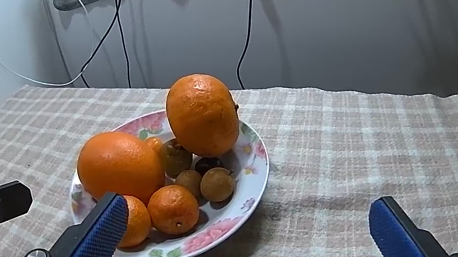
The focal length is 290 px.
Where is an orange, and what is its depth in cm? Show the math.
Pixel: (200, 108)
Edges: (184, 76), (221, 154)
Span in the image = sqrt((221 - 184)^2 + (154 - 76)^2) = 86 px
True span: about 7.1 cm
Depth = focal length * true span / span in the image = 290 * 7.1 / 86 = 23.9 cm
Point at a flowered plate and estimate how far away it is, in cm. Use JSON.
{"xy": [245, 159], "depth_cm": 25.1}
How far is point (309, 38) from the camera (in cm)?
49.0
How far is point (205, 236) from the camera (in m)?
0.19
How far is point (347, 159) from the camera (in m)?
0.27
